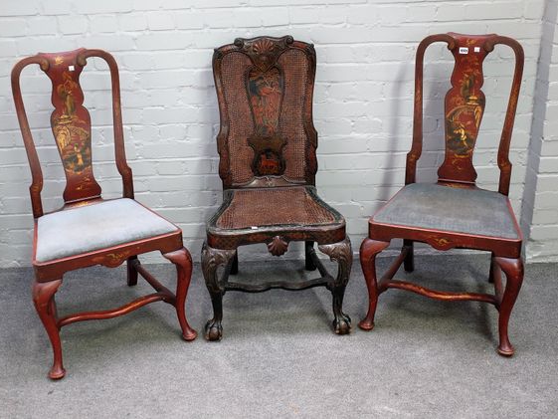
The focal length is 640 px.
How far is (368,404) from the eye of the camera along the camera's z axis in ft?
6.82

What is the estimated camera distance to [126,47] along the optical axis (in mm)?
2726

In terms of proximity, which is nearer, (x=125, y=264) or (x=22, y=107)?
(x=22, y=107)

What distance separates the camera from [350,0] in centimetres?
269

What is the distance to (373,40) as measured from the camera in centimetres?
275

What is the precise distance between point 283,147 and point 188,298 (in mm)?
778

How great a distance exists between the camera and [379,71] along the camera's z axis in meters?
2.80

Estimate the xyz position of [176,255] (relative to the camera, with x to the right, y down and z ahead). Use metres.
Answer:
(-0.38, 0.17, 2.34)

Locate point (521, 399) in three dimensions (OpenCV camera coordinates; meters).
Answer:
(0.79, 0.62, 2.08)

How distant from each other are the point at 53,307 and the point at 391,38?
176 centimetres

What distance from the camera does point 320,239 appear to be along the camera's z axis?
7.66 feet

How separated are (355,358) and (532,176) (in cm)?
127

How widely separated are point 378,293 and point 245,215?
0.60 metres

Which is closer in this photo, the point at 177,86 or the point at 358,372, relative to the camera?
the point at 358,372

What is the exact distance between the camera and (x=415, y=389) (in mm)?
2146

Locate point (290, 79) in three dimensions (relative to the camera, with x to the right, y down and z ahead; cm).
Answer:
(5, -54, 263)

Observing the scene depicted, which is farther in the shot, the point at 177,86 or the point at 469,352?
the point at 177,86

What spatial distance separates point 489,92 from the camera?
2.81 m

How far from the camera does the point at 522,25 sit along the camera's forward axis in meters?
2.72

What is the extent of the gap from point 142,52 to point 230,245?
1.00 meters

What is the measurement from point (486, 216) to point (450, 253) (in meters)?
0.81
